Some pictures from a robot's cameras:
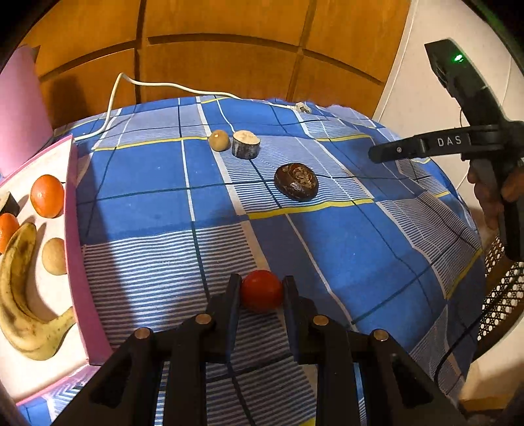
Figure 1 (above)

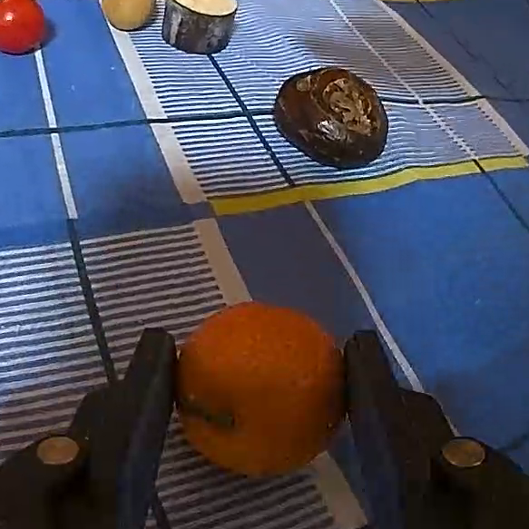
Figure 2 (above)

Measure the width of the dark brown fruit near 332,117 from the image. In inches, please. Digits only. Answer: 1.8
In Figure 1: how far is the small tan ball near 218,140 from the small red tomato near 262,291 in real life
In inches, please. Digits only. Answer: 7.4
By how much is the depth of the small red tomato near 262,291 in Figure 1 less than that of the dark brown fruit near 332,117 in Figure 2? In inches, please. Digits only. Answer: 3.8
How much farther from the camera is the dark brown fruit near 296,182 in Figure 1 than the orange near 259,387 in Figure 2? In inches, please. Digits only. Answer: 3.1
